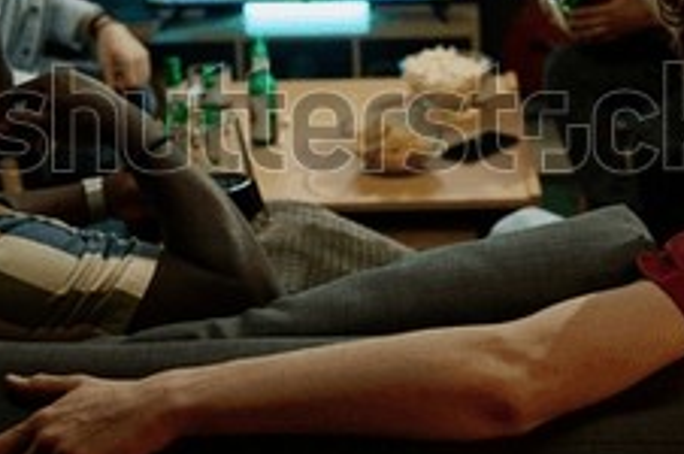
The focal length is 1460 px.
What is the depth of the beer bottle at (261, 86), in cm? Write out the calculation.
Endpoints: (259, 37), (266, 147)
True size ~ 22.9 cm
Size in the image = sqrt((266 - 259)**2 + (147 - 37)**2) = 110 px
Depth = focal length * true size / size in the image = 1460 * 22.9 / 110 = 303.9 cm
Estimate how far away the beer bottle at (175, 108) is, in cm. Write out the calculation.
Endpoints: (178, 56), (180, 148)
True size ~ 18.6 cm
Size in the image = sqrt((180 - 178)**2 + (148 - 56)**2) = 92 px
Depth = focal length * true size / size in the image = 1460 * 18.6 / 92 = 295.2 cm
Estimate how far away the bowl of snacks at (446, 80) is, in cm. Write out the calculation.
Endpoints: (400, 64), (489, 80)
True size ~ 19.7 cm
Size in the image = sqrt((489 - 400)**2 + (80 - 64)**2) = 90 px
Depth = focal length * true size / size in the image = 1460 * 19.7 / 90 = 319.6 cm
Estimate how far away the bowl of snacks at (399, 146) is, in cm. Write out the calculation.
Endpoints: (360, 152), (439, 152)
True size ~ 15.3 cm
Size in the image = 439 - 360 = 79 px
Depth = focal length * true size / size in the image = 1460 * 15.3 / 79 = 282.8 cm
